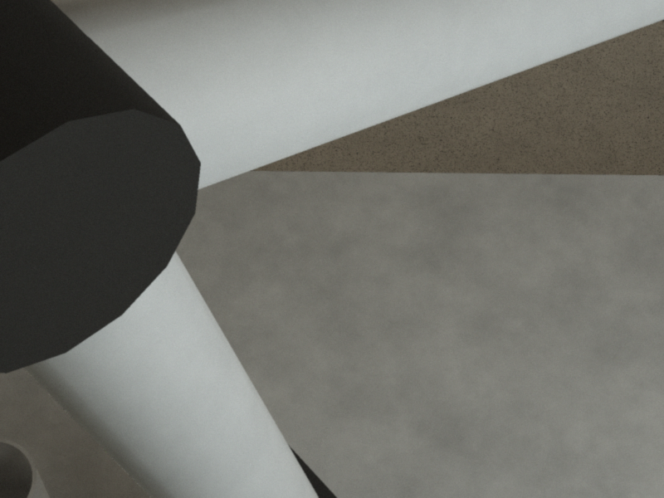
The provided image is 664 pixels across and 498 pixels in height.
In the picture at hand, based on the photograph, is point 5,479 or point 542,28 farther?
point 5,479

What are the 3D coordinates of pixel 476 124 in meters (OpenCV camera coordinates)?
(0.243, -0.208, 2.072)

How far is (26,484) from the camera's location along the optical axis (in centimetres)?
102.2

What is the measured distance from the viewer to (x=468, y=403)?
108.3 centimetres

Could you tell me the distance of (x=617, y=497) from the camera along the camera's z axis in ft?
3.383

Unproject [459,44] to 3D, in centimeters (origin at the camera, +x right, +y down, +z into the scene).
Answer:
(5.5, -8.8, 53.4)

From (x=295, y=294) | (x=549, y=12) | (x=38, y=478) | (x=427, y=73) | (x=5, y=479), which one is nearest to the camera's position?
(x=427, y=73)

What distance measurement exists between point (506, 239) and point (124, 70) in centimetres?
81.7

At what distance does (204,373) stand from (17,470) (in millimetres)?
514

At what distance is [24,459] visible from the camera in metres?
0.970

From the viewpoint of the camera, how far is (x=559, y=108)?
6.867 feet

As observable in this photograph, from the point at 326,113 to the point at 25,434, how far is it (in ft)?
2.218

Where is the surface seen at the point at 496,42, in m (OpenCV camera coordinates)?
(0.074, -0.093, 0.556)

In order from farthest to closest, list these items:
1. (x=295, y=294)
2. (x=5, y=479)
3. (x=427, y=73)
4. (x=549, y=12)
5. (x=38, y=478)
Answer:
1. (x=295, y=294)
2. (x=5, y=479)
3. (x=38, y=478)
4. (x=549, y=12)
5. (x=427, y=73)

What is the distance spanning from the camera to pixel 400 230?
47.00 inches

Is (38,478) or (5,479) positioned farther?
(5,479)

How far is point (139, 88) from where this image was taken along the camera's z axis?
0.389 metres

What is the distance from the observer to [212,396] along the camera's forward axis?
0.561 metres

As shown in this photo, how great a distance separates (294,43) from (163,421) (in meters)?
0.182

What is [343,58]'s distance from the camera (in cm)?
47.9

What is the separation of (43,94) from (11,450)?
0.671 metres

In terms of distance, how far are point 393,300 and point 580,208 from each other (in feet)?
0.704

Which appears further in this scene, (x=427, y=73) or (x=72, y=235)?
(x=427, y=73)
